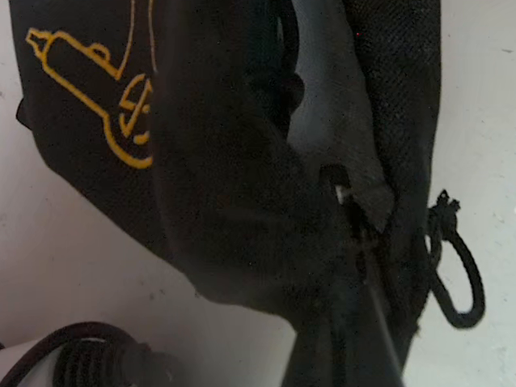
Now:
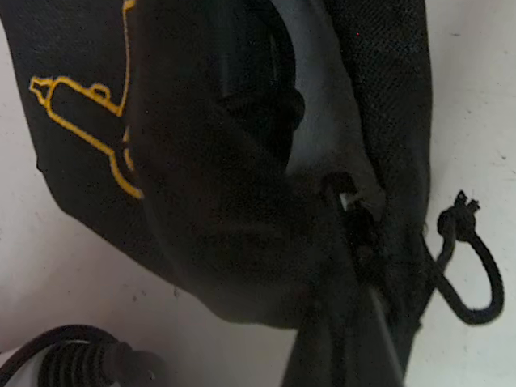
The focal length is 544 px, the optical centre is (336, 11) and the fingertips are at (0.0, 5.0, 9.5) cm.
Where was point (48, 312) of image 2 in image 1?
[52, 299]
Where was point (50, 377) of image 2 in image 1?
[66, 377]
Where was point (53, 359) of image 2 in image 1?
[69, 358]
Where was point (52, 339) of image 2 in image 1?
[67, 336]
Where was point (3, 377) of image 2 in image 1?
[17, 375]
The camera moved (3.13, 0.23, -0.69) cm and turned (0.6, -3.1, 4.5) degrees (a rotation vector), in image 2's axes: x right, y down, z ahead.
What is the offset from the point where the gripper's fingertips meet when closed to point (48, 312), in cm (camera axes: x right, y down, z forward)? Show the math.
Same point in image 1: (52, 299)
Lens distortion: small
Corrected for the turn = (52, 299) rotated by (-0.6, 3.1, -4.5) degrees = (110, 319)
Disparity in x = 110 - 48 = 62 px
Pixels from centre = 110 - 336 = -226 px
Depth = (focal length × move right - pixels from centre × move ahead) / disparity = (544 × 3.13 - (-226) × (-0.69)) / 62 = (1702.72 - 155.94) / 62 = 1546.78 / 62 = 24.9 cm
Right of the camera ≈ -13.3 cm
Down from the camera ≈ 12.9 cm
From the fingertips = (right, down, depth) - fingertips = (-13.3, 12.9, 24.9) - (0.0, 5.0, 9.5) = (-13.3, 7.9, 15.4) cm
Would closing now pinch that exact spot? no
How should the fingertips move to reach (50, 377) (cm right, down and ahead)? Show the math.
Same point in image 1: (66, 377)
Lens distortion: small
Corrected for the turn = (66, 377) rotated by (-0.6, 3.1, -4.5) degrees = (129, 395)
Disparity in x = 129 - 50 = 79 px
Pixels from centre = 129 - 336 = -207 px
Depth = (focal length × move right - pixels from centre × move ahead) / disparity = (544 × 3.13 - (-207) × (-0.69)) / 79 = (1702.72 - 142.83) / 79 = 1559.89 / 79 = 19.7 cm
Right of the camera ≈ -10.4 cm
Down from the camera ≈ 12.4 cm
From the fingertips = (right, down, depth) - fingertips = (-10.4, 12.4, 19.7) - (0.0, 5.0, 9.5) = (-10.4, 7.4, 10.2) cm
Would closing now pinch that exact spot? no
